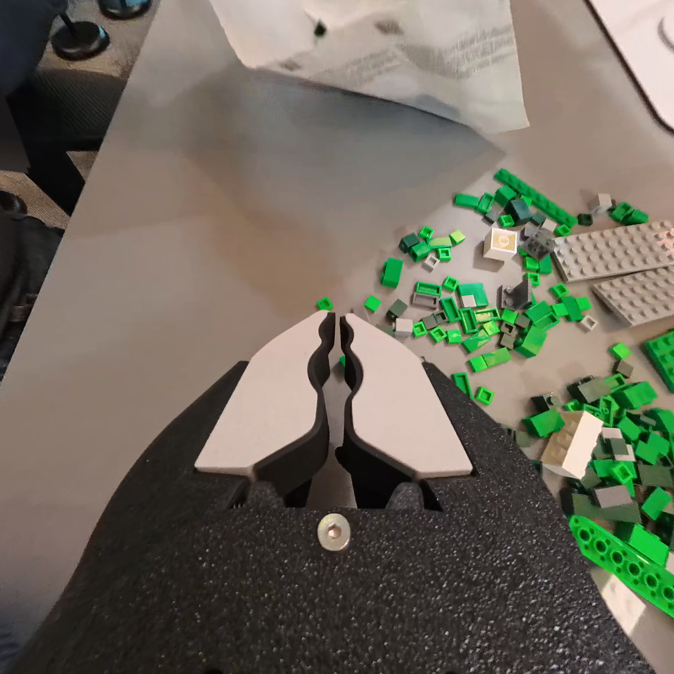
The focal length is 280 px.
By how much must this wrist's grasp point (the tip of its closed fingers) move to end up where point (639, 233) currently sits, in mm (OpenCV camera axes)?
(198, -58, 43)

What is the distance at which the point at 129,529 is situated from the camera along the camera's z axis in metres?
0.053

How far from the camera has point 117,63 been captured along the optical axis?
4.109 ft

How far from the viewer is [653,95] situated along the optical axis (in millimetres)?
231

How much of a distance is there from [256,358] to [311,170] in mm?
172

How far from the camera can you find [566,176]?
0.209 meters

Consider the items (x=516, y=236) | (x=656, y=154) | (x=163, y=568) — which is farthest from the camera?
(x=656, y=154)

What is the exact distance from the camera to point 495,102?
17.5 cm

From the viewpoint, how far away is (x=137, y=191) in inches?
7.88

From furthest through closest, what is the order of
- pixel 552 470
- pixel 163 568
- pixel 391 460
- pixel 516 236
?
pixel 516 236 → pixel 552 470 → pixel 391 460 → pixel 163 568

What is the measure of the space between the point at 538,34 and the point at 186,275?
14.80 inches

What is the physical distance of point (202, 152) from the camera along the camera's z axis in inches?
8.35

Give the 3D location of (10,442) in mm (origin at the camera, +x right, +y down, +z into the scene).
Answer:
(-173, 56, 150)

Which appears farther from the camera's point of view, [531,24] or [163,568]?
[531,24]

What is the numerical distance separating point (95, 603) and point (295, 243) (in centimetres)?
18.0

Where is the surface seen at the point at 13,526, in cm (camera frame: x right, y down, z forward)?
(-15.8, 9.3, 13.8)

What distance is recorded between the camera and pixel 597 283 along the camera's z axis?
18.3cm

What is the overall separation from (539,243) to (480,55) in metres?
0.105

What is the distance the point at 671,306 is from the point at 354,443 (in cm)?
21.9

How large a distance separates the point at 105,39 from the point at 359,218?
76.92 inches

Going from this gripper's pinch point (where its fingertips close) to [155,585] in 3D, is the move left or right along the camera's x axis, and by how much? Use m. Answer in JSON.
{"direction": "left", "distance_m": 0.028}

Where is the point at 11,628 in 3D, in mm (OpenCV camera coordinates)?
(-146, 130, 126)

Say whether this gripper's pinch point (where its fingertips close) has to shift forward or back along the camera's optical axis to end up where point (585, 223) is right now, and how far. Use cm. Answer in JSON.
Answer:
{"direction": "forward", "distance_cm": 5.1}

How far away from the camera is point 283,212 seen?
0.646 feet

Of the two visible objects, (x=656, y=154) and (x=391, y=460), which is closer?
(x=391, y=460)

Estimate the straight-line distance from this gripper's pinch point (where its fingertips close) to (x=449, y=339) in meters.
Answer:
0.071

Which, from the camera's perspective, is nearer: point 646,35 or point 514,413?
point 514,413
